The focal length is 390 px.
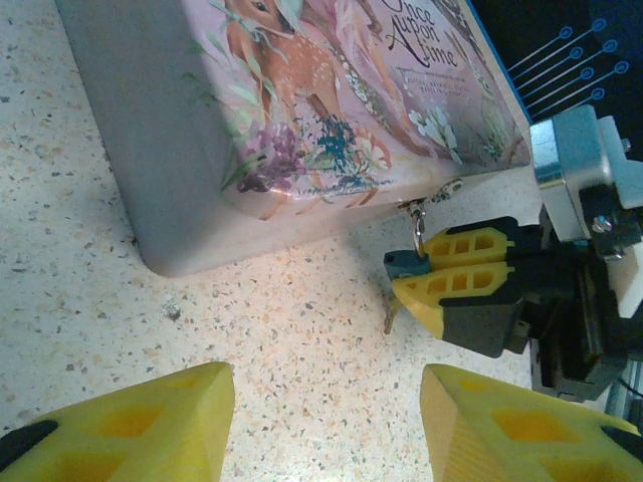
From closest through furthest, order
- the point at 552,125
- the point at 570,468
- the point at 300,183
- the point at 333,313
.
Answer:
the point at 570,468 < the point at 300,183 < the point at 552,125 < the point at 333,313

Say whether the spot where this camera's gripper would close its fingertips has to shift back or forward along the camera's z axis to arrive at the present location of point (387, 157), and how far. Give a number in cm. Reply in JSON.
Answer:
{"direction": "forward", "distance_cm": 5.2}

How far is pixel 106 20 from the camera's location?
5.59 inches

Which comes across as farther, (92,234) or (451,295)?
(451,295)

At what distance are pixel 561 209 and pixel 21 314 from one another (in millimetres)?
195

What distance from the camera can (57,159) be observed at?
153mm

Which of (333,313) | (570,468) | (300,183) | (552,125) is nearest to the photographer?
(570,468)

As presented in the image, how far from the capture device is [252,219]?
4.58 inches

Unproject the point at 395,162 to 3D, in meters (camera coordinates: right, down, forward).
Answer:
(0.028, -0.030, 0.148)

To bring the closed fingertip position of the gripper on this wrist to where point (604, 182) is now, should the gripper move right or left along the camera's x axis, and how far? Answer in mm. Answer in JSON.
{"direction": "right", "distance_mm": 96}

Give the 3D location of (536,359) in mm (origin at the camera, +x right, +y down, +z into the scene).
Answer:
(113, 63, 203)

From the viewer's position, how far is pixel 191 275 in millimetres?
172

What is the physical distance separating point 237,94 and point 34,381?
0.367ft

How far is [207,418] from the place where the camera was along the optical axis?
0.076m

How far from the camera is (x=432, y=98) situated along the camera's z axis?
190 mm

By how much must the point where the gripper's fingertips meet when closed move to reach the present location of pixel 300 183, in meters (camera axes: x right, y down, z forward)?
(-0.007, -0.050, 0.018)

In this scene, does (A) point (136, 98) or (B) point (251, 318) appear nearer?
(A) point (136, 98)

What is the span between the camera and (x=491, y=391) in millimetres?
75

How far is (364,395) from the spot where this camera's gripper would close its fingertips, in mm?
130

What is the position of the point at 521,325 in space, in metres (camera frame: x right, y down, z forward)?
(0.101, 0.043, 0.196)

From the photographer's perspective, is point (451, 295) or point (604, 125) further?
point (451, 295)

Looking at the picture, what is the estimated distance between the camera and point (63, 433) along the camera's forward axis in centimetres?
6.2

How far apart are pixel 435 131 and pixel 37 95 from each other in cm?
16.9

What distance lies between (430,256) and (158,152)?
6.05 inches

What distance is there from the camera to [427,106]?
183mm

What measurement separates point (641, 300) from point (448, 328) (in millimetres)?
85

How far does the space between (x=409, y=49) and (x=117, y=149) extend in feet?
0.470
